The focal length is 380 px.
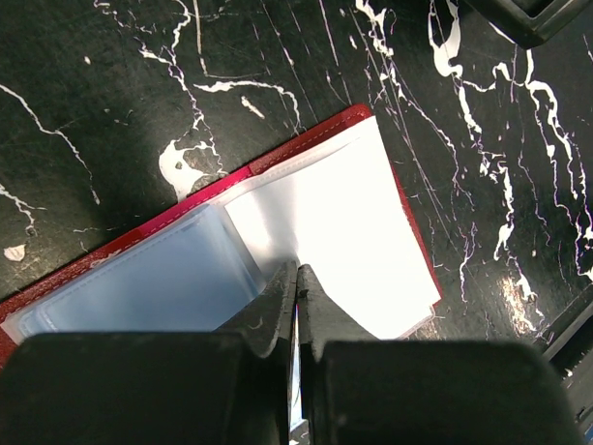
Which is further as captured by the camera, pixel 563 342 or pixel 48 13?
pixel 563 342

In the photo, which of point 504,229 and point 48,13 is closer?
point 48,13

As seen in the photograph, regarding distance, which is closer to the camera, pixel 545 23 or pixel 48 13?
pixel 48 13

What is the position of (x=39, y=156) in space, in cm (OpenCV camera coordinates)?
(-7.9, -2.0, 11.6)

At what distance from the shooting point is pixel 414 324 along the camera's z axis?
6.79 inches

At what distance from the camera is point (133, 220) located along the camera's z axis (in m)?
0.129

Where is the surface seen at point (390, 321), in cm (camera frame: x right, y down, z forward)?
(4.2, 4.4, 16.7)

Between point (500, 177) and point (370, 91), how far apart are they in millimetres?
92

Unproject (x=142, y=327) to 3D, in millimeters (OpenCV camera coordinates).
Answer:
(-53, 36, 129)

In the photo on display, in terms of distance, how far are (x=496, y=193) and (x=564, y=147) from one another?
0.061 metres

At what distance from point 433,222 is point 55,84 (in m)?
0.163

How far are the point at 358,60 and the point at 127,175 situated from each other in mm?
102

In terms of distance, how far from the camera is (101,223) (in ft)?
0.410

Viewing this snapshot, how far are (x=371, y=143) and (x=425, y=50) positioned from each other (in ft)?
0.180

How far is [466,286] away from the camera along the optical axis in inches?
7.84

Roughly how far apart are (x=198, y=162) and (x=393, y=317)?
0.106 meters

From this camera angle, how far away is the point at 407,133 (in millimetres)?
171

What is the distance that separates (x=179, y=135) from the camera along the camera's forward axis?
132 mm

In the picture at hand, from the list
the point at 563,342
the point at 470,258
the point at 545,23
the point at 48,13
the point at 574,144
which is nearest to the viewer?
the point at 48,13

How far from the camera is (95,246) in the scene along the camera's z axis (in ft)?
0.411

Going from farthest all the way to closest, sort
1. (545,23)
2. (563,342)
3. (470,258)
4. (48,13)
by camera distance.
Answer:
(563,342) > (470,258) > (545,23) > (48,13)

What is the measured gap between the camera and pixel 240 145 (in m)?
0.141

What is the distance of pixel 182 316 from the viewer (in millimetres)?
133
